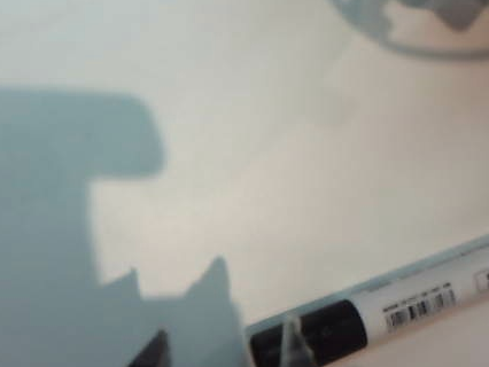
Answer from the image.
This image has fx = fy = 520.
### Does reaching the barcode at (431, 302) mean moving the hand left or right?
I'd say right.

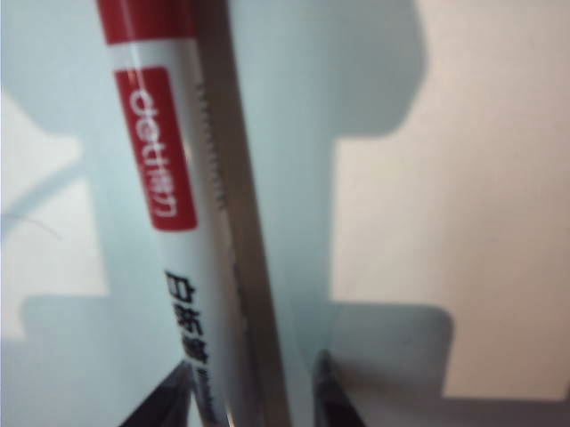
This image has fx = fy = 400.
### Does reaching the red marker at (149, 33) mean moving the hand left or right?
I'd say left.

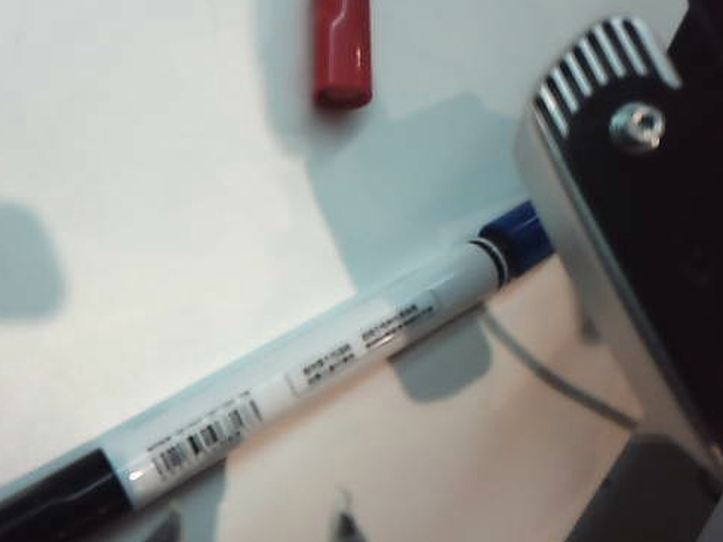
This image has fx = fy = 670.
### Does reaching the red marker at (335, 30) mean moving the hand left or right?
I'd say right.

